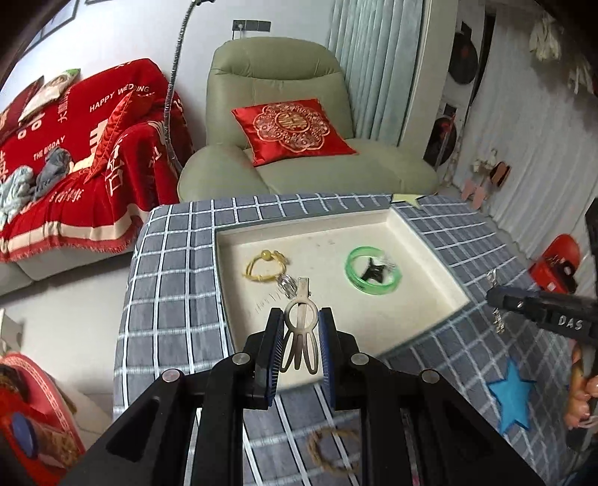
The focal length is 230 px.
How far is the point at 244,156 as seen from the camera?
80.8cm

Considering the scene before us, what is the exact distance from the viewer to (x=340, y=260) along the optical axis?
31.1 centimetres

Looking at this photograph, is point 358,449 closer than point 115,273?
Yes

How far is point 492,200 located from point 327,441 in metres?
2.503

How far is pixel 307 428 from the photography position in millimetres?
164

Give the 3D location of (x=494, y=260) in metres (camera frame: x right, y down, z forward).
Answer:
(0.405, 0.009, 0.361)

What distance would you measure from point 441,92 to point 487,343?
1408 millimetres

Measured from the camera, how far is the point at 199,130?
1247 mm

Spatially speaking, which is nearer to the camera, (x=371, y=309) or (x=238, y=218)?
(x=371, y=309)

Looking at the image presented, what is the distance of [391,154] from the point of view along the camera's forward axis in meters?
0.878

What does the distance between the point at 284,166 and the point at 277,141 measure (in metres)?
0.124

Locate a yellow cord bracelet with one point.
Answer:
(263, 263)

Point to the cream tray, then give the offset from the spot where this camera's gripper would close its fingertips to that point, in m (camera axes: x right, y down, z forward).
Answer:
[429,261], offset (0.193, -0.026, 0.180)

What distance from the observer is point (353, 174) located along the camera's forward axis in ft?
2.377

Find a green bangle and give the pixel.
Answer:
(373, 274)

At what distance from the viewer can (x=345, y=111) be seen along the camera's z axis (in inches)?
43.30

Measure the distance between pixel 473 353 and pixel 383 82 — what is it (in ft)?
4.084

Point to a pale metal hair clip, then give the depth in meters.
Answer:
(301, 329), 0.122 meters

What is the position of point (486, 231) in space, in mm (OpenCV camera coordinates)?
(460, -60, 437)

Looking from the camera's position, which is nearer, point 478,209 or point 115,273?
point 115,273

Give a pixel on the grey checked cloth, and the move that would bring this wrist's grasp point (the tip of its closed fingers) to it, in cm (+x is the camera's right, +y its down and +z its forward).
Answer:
(172, 269), offset (-16.8, -1.7, 13.7)

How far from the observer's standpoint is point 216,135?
916 millimetres
